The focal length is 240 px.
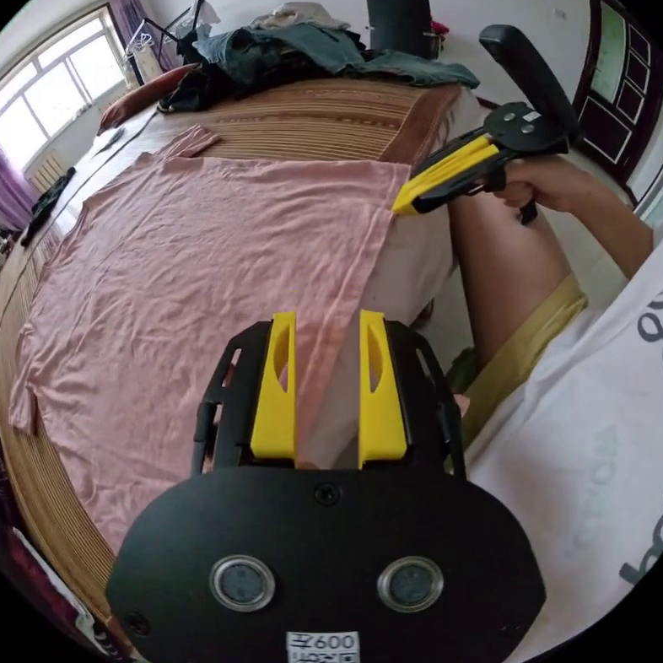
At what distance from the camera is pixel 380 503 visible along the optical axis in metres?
0.047

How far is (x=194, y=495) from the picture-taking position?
45 mm

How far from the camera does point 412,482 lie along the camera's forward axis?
0.051 m

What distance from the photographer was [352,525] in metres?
0.043

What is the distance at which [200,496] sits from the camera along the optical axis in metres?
0.045

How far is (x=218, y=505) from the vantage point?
44 mm

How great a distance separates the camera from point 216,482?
0.049 meters

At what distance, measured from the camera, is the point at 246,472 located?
0.170 feet

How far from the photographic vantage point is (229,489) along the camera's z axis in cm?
4.8
